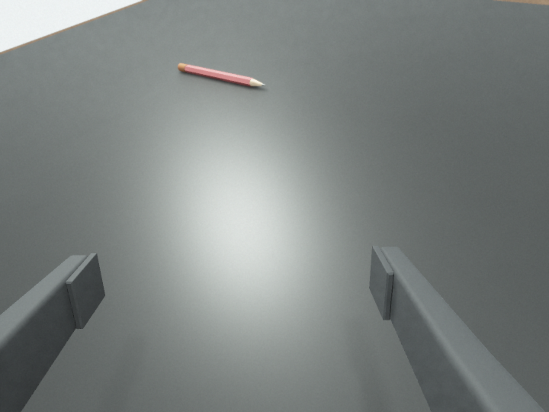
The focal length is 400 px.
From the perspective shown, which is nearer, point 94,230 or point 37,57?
point 94,230

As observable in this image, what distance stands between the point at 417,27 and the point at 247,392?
464 mm

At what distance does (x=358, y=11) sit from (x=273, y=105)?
27.1 centimetres

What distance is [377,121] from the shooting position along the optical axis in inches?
13.48

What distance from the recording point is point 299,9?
611 millimetres

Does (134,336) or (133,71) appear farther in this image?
(133,71)

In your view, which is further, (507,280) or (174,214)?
(174,214)

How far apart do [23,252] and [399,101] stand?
0.329m

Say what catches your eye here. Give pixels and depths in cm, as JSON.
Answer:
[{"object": "pencil", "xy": [219, 75], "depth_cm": 45.3}]

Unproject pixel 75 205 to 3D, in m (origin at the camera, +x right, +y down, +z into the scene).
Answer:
(-0.159, 0.000, 0.321)

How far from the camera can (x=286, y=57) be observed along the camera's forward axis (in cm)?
47.9

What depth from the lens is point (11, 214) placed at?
0.326 metres

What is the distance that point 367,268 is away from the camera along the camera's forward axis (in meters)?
0.229

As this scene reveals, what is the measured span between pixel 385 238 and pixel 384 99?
17.4 centimetres

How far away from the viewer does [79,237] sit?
11.44 inches

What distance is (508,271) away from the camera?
0.213 meters

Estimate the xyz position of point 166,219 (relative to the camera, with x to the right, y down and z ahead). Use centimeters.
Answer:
(-7.8, 1.0, 29.0)

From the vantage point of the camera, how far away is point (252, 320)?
216 millimetres
